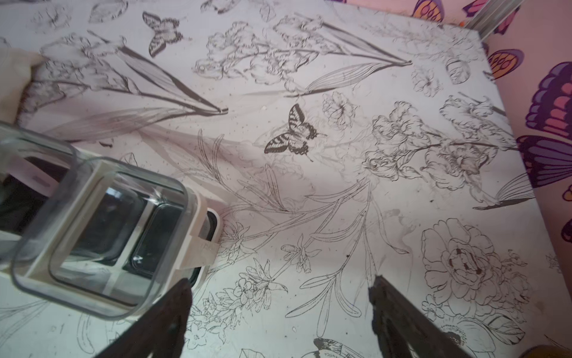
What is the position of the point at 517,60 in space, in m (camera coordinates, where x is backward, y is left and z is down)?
(-0.369, -0.435, -0.197)

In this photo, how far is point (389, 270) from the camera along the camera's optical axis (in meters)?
0.237

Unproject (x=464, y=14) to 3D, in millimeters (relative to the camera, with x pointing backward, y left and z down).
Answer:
(-429, -393, -322)

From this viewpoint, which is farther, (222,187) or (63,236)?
(222,187)

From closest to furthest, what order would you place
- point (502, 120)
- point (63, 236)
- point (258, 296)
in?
1. point (63, 236)
2. point (258, 296)
3. point (502, 120)

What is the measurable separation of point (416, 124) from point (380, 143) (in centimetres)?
7.7

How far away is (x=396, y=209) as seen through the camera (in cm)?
26.4

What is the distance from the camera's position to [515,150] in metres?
0.319

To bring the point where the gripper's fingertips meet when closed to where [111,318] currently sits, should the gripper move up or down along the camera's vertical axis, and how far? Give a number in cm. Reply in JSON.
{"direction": "down", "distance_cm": 2.3}

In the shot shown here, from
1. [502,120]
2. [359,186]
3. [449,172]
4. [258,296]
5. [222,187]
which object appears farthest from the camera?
[502,120]

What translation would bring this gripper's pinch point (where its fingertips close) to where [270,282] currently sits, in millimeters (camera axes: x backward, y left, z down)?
(-124, 13, 58)

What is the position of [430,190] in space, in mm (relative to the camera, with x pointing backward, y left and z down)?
(-279, -209, 19)

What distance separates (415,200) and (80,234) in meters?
0.346

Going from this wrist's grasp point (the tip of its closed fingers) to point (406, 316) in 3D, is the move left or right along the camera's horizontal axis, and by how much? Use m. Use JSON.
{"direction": "right", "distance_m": 0.044}

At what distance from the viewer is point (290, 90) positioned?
313 millimetres

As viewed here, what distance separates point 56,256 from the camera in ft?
0.413

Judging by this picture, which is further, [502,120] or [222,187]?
[502,120]

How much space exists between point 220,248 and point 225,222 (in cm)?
2.7

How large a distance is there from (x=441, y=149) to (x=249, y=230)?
0.304 metres

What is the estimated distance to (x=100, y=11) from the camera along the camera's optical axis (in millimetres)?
323

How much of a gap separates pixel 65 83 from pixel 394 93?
48.6 centimetres

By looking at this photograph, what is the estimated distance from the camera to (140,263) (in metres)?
0.197

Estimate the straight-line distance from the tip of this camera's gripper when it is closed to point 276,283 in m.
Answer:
0.138

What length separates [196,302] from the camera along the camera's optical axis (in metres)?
0.205

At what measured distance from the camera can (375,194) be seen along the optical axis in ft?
0.880

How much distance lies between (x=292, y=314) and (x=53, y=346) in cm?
22.0

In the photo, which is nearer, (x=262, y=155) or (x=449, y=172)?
(x=262, y=155)
